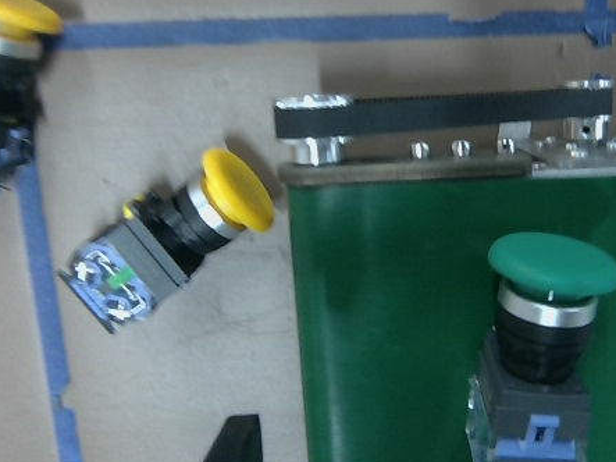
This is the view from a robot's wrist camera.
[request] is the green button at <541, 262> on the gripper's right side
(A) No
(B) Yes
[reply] B
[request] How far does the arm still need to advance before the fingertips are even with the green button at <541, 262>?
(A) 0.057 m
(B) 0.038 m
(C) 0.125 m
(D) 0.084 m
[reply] B
